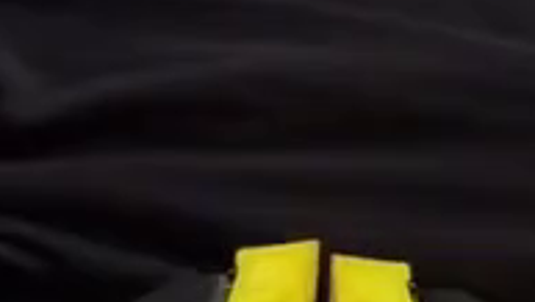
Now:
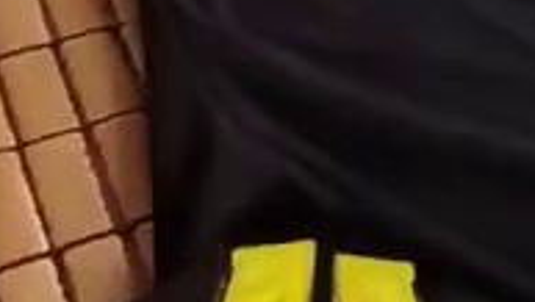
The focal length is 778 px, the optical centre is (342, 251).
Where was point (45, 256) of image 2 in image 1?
out of view
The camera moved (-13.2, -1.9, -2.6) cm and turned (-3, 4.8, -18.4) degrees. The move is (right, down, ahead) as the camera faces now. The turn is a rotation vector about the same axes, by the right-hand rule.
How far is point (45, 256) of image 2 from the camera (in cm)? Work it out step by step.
In image 1: out of view, so can't triangulate
Estimated depth ≈ 25.3 cm
